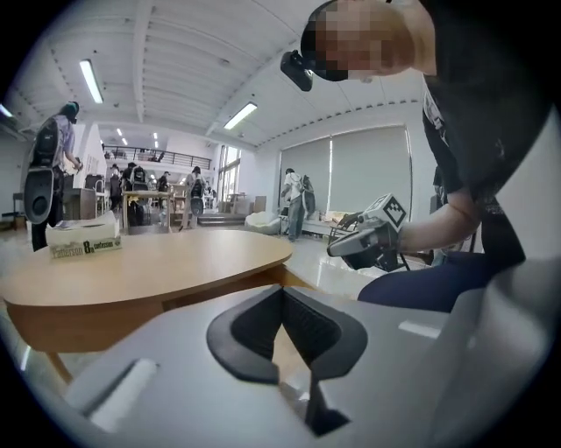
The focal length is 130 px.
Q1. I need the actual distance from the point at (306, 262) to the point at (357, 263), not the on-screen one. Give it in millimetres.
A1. Approximately 1386 mm

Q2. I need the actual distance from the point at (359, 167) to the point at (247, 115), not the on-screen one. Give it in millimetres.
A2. Approximately 3015 mm

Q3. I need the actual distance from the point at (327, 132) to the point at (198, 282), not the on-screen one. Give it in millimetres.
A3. Approximately 3861 mm

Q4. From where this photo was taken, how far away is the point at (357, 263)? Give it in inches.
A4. Approximately 11 in

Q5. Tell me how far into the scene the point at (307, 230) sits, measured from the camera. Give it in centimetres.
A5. Approximately 335 cm

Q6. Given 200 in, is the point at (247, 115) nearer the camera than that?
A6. Yes

